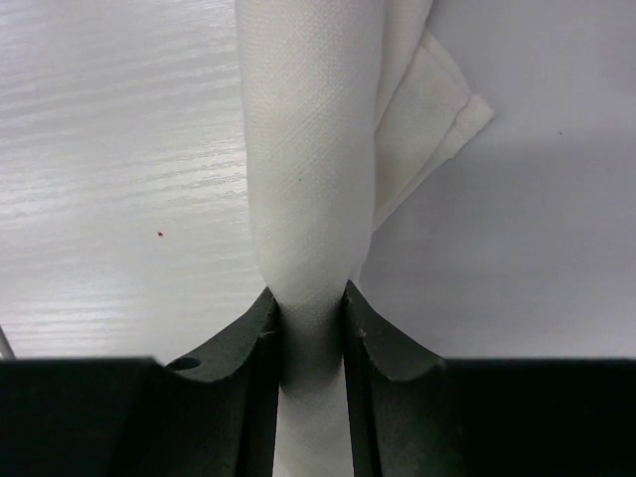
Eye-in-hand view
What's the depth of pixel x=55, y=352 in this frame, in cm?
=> 18.4 cm
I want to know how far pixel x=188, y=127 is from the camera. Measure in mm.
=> 139 mm
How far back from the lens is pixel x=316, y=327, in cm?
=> 12.2 cm
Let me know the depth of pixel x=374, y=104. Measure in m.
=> 0.118 m
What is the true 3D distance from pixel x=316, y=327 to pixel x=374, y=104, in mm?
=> 71 mm
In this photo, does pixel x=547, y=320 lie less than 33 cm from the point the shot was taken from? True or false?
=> true
